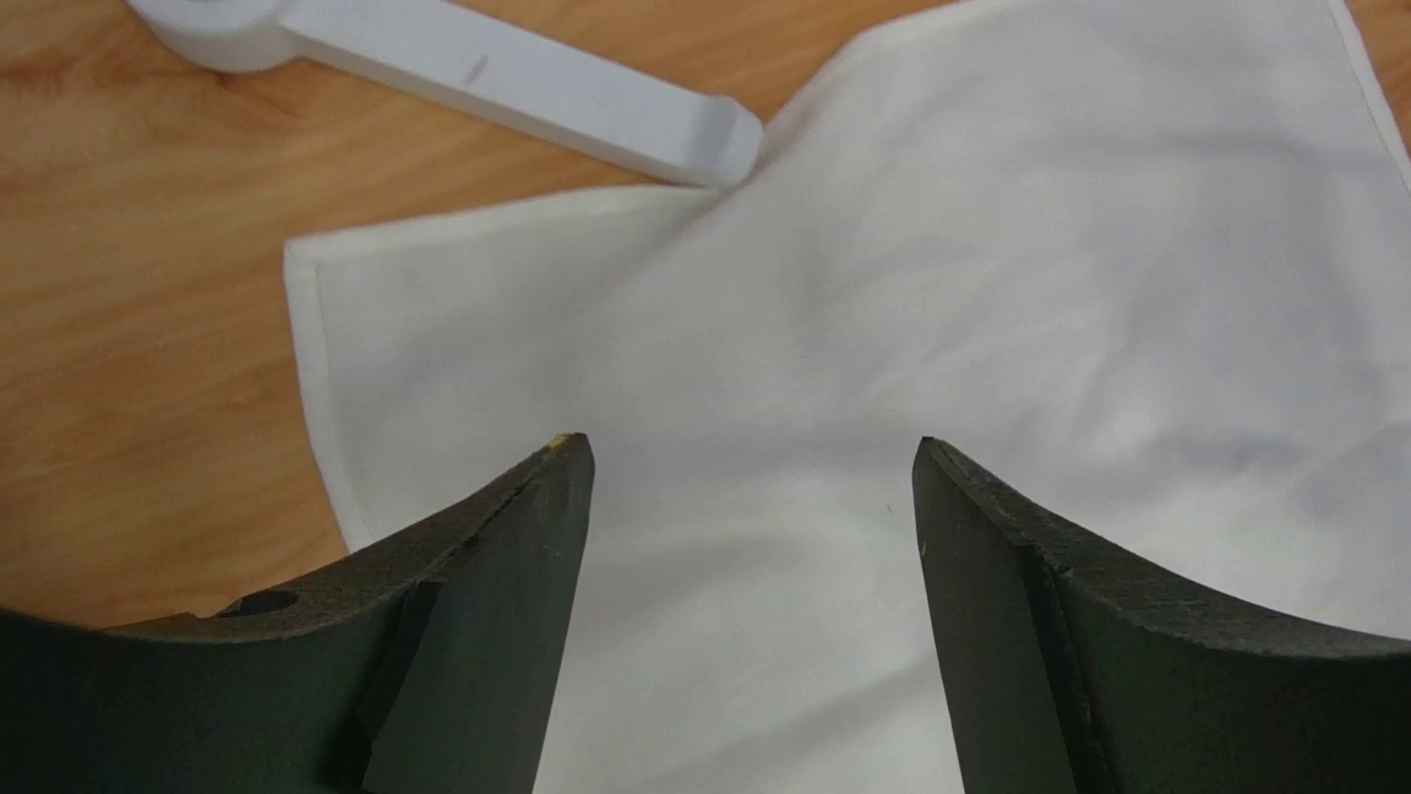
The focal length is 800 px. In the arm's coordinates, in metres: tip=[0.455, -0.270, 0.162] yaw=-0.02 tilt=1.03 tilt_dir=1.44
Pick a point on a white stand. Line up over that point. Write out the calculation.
White stand: pixel (246, 1)
Where the gripper would land: (682, 469)
Offset right in the picture ≈ -0.146 m
Offset up in the picture ≈ 0.146 m
Picture right, in the arm's axes = (cos(yaw), sin(yaw)) = (cos(-0.02), sin(-0.02)) = (1.000, -0.020)
Picture up, in the arm's axes = (-sin(yaw), cos(yaw)) = (0.020, 1.000)
Move = offset right × picture right + offset up × picture up = -0.146 × (1.000, -0.020) + 0.146 × (0.020, 1.000) = (-0.143, 0.149) m
Target = tip + move = (0.455, -0.270) + (-0.143, 0.149) = (0.312, -0.121) m
Length of the move = √((-0.143)² + 0.149²) = 0.207 m
Lined up to begin with (within 0.02 m)? 0.207 ≥ 0.02, so no
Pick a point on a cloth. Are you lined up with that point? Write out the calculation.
Cloth: pixel (1068, 256)
Where the gripper would land: (682, 469)
Offset right in the picture ≈ 0.158 m
Offset up in the picture ≈ 0.088 m
Picture right, in the arm's axes = (cos(yaw), sin(yaw)) = (cos(-0.02), sin(-0.02)) = (1.000, -0.020)
Picture up, in the arm's axes = (-sin(yaw), cos(yaw)) = (0.020, 1.000)
Move = offset right × picture right + offset up × picture up = 0.158 × (1.000, -0.020) + 0.088 × (0.020, 1.000) = (0.160, 0.085) m
Target = tip + move = (0.455, -0.270) + (0.160, 0.085) = (0.615, -0.185) m
Length of the move = √(0.160² + 0.085²) = 0.181 m
Lined up (within 0.02 m)? 0.181 ≥ 0.02, so no
